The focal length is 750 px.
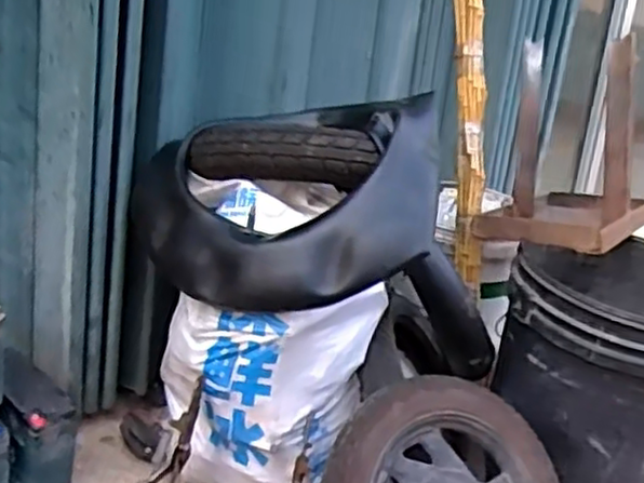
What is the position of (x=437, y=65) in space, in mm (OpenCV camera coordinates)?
(267, -408, 1726)

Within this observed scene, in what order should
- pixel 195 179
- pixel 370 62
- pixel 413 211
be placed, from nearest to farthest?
1. pixel 413 211
2. pixel 195 179
3. pixel 370 62

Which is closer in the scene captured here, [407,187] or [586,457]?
[407,187]

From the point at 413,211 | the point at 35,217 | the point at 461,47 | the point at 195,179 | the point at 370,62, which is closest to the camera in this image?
the point at 413,211

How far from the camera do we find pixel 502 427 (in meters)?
1.10

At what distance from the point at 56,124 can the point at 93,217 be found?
164 mm

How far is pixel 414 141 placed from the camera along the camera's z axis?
3.441 ft

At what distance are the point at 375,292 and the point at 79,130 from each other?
0.52 meters

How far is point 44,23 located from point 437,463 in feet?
2.99

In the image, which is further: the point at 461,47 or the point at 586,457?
the point at 461,47

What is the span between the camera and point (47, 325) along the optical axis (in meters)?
1.25

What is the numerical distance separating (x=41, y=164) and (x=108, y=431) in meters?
0.47

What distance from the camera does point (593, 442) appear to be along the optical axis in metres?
1.18

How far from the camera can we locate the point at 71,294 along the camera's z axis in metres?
1.20

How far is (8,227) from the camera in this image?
123.0 centimetres

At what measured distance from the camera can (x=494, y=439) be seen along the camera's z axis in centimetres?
110.1

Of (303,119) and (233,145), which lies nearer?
(233,145)

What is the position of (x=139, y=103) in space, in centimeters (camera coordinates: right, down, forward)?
(-29.4, -22.3, 119.2)

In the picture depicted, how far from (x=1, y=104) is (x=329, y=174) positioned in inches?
22.45

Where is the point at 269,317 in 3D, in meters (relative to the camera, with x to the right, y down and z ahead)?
(-0.072, 0.104, 1.040)

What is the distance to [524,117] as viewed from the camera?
1441 mm

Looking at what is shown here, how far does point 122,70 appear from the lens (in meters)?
1.15

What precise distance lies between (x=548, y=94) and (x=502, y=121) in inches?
6.27
